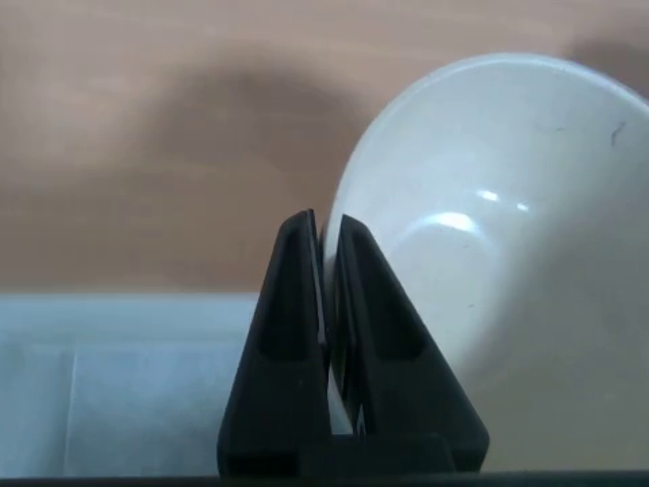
the surface at column 607, row 263 z distance from camera = 6 inches
depth at the surface at column 594, row 42 = 11 inches
camera depth of the surface at column 629, row 245 = 6 inches
the surface at column 571, row 379 distance from lens = 6 inches
